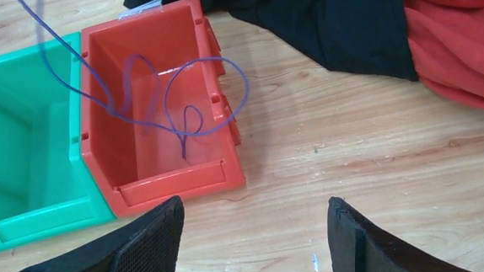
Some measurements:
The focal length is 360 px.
Along the tool's pointing axis, how far past the tip is the black garment near column 327, row 3? A rough figure will do. Say it as you would aloud.
=> Two hundred fifty millimetres
Along the tool's pointing axis, how far past the tip is the green bin near column 24, row 195? A rough figure will do. Say it as you would aloud.
=> One hundred twenty-seven millimetres
Must the jaws be moved left so they line up with the black garment near column 327, row 3? Write 1 for yes and 0 for no.
=> 0
Is the gripper to the left of the green bin near column 24, row 195 in the image? Write 1 for yes and 0 for no.
=> 0
